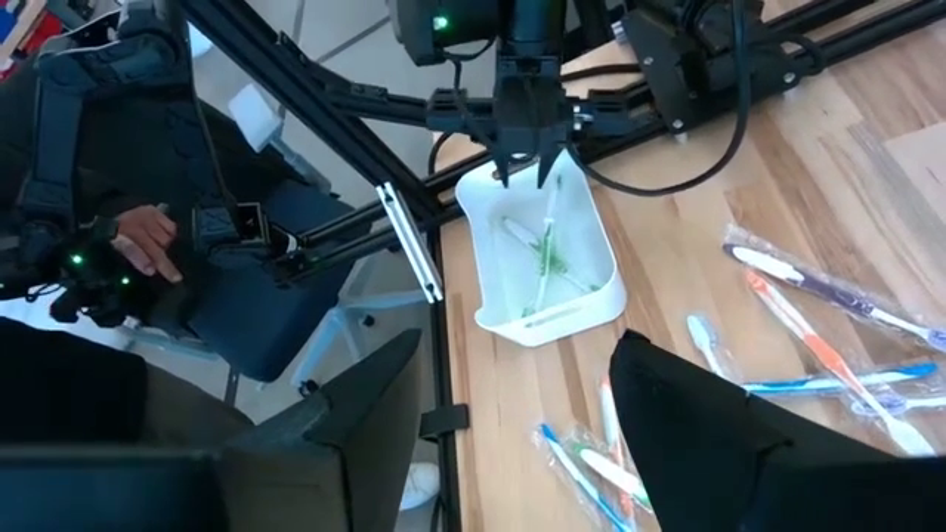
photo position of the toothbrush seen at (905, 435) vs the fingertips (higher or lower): Lower.
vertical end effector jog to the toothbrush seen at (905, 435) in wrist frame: Down by 16.9 cm.
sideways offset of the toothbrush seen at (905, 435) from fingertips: Right by 28.9 cm.
